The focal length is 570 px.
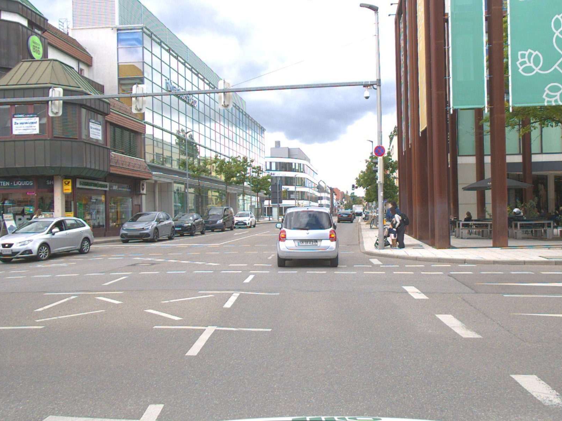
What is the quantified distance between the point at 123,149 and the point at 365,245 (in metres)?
21.3

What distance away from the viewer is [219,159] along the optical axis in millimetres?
61698

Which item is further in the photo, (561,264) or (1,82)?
(1,82)

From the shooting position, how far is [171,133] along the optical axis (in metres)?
55.9

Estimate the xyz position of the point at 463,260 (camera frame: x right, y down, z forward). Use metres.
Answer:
(5.14, 1.33, 15.75)

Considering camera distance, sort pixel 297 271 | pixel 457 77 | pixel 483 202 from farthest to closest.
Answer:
pixel 483 202 > pixel 457 77 > pixel 297 271

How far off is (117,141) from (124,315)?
3123 cm

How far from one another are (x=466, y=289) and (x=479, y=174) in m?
25.0

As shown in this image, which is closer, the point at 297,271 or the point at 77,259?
the point at 297,271

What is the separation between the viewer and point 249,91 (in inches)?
823

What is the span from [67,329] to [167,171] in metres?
48.6

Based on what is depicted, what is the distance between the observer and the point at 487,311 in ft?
27.7

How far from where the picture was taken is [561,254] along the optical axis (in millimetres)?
15949

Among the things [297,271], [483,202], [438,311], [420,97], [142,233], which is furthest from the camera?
[483,202]

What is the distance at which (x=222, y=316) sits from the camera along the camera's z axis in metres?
8.16

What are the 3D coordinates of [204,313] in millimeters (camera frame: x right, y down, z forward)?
(-1123, 1445, 8437)

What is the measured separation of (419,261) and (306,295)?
7207 mm

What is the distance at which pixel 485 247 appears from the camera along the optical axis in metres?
19.0

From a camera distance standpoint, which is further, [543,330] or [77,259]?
[77,259]

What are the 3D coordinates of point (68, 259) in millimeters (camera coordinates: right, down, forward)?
(-7501, 1649, 20424)

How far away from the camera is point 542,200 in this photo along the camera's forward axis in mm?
39039

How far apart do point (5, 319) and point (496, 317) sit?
7203mm

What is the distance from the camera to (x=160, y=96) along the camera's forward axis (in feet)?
69.6
